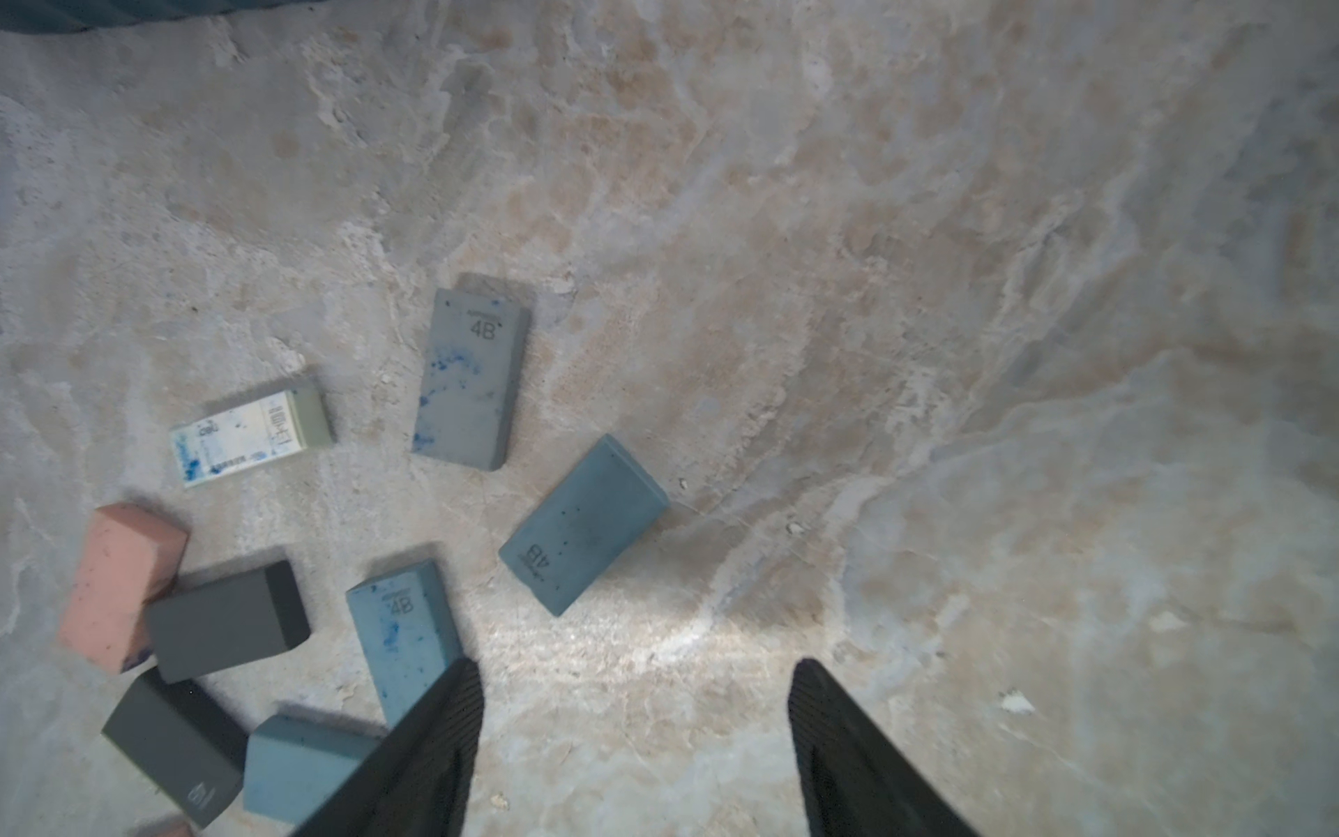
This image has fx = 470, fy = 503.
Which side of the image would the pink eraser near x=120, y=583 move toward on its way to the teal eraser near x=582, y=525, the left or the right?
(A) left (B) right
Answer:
B
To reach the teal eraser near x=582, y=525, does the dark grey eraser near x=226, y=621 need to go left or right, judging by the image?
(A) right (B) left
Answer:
A
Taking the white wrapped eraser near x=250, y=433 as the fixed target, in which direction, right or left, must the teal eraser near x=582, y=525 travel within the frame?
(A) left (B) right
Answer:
A
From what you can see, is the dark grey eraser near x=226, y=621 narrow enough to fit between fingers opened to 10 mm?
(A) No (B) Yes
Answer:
A
